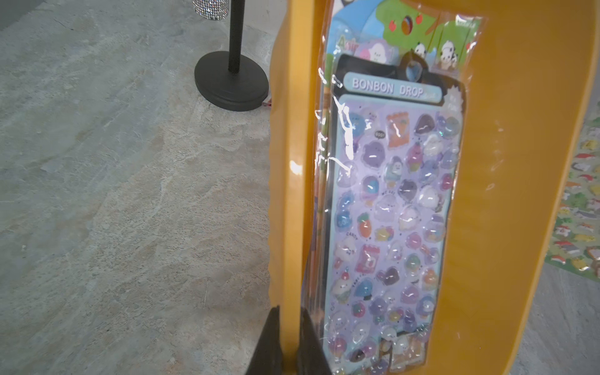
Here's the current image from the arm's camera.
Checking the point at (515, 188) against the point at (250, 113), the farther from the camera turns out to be the point at (250, 113).
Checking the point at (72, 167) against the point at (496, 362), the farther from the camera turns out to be the point at (72, 167).
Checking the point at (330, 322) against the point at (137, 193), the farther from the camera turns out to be the point at (137, 193).
